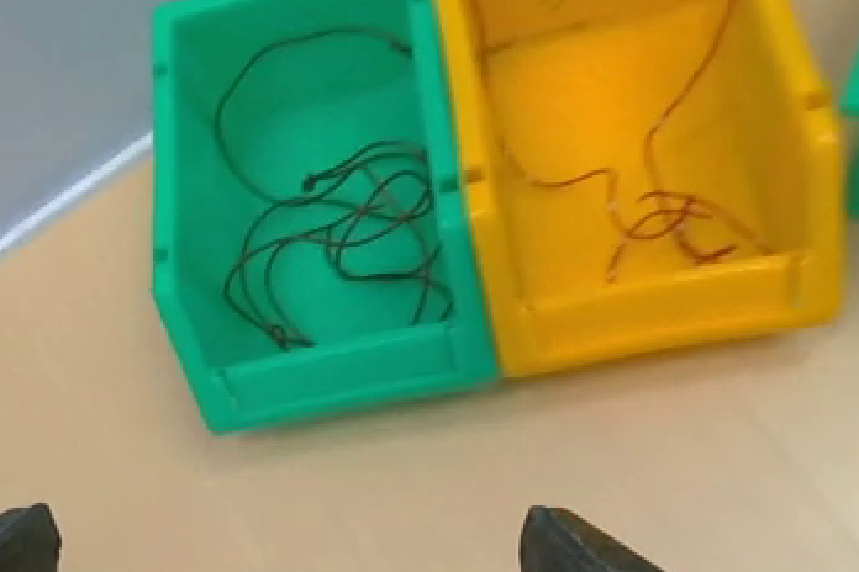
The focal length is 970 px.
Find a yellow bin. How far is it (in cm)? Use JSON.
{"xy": [601, 6], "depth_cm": 40.2}
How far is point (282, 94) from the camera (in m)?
0.456
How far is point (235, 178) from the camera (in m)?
0.451
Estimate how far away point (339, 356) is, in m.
0.372
